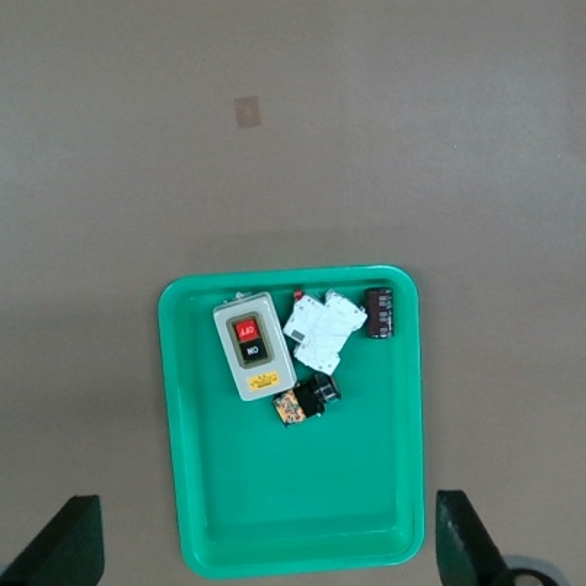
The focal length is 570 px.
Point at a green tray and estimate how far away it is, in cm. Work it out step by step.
Pixel: (287, 502)
Edges: (285, 270), (308, 571)
Apparent size = √((308 − 285)² + (571 − 270)²) = 302 px
Real size ≈ 32.9 cm
Depth = focal length × real size / apparent size = 570 × 32.9 / 302 = 62.1 cm
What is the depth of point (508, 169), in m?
0.586
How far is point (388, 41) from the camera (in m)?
0.562
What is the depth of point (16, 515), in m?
0.621
